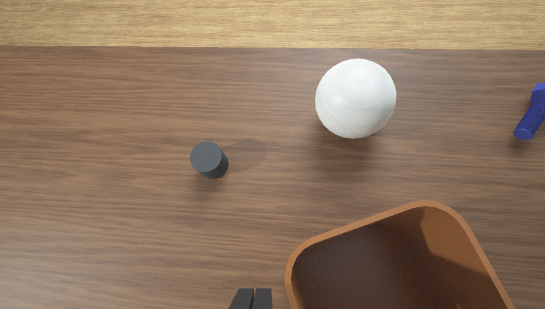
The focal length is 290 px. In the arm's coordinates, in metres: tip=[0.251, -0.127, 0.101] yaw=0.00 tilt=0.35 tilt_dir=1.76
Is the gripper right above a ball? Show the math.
Ball: at (355, 98)
Spot straight below the gripper: (272, 285)
Offset right in the image: about 0.059 m
Offset up in the image: about 0.114 m
Image right, in the arm's axes = (cos(yaw), sin(yaw)) = (cos(0.00), sin(0.00)) = (1.000, 0.000)
Image up, in the arm's axes = (-sin(yaw), cos(yaw)) = (0.000, 1.000)
Move = offset right * image right + offset up * image up = 0.059 * (1.000, 0.000) + 0.114 * (0.000, 1.000) = (0.059, 0.114) m
Target = tip + move = (0.251, -0.127) + (0.059, 0.114) = (0.310, -0.013) m
Distance to move = sqrt(0.059^2 + 0.114^2) = 0.128 m
Lined up (within 0.02 m)? 0.128 >= 0.02, so no
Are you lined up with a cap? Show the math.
Cap: at (209, 159)
Spot straight below the gripper: (272, 285)
Offset right in the image: about -0.044 m
Offset up in the image: about 0.087 m
Image right, in the arm's axes = (cos(yaw), sin(yaw)) = (cos(0.00), sin(0.00)) = (1.000, 0.000)
Image up, in the arm's axes = (-sin(yaw), cos(yaw)) = (0.000, 1.000)
Move = offset right * image right + offset up * image up = -0.044 * (1.000, 0.000) + 0.087 * (0.000, 1.000) = (-0.044, 0.087) m
Target = tip + move = (0.251, -0.127) + (-0.044, 0.087) = (0.207, -0.040) m
Distance to move = sqrt((-0.044)^2 + 0.087^2) = 0.097 m
Lined up (within 0.02 m)? 0.097 >= 0.02, so no
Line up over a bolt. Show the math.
Bolt: at (532, 114)
Spot straight below the gripper: (272, 285)
Offset right in the image: about 0.194 m
Offset up in the image: about 0.116 m
Image right, in the arm's axes = (cos(yaw), sin(yaw)) = (cos(0.00), sin(0.00)) = (1.000, 0.000)
Image up, in the arm's axes = (-sin(yaw), cos(yaw)) = (0.000, 1.000)
Move = offset right * image right + offset up * image up = 0.194 * (1.000, 0.000) + 0.116 * (0.000, 1.000) = (0.194, 0.116) m
Target = tip + move = (0.251, -0.127) + (0.194, 0.116) = (0.445, -0.011) m
Distance to move = sqrt(0.194^2 + 0.116^2) = 0.226 m
Lined up to begin with (within 0.02 m)? 0.226 >= 0.02, so no
